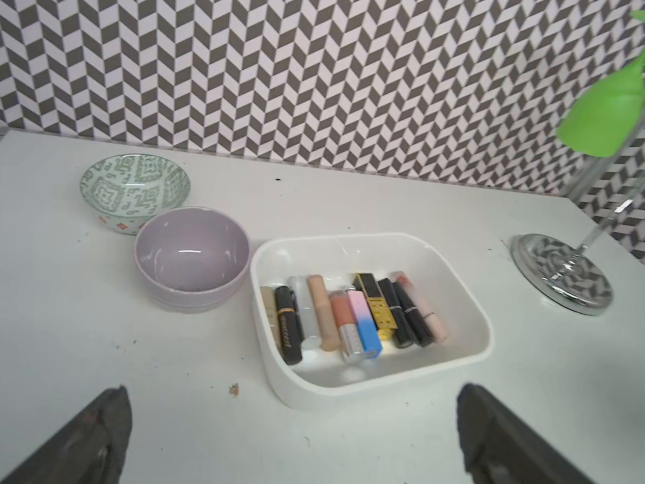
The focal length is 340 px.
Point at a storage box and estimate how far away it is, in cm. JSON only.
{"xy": [397, 256], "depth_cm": 44.6}
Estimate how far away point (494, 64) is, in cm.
60.3
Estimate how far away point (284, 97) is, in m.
0.590
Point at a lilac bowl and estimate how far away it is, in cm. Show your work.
Location: (191, 245)
Endpoints: (176, 209), (214, 306)
Size in pixels = √((214 - 176)² + (306 - 209)²) = 104 px
True size ≈ 11.8 cm
Depth = focal length × true size / size in pixels = 340 × 11.8 / 104 = 38.6 cm
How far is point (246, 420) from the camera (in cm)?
30.5
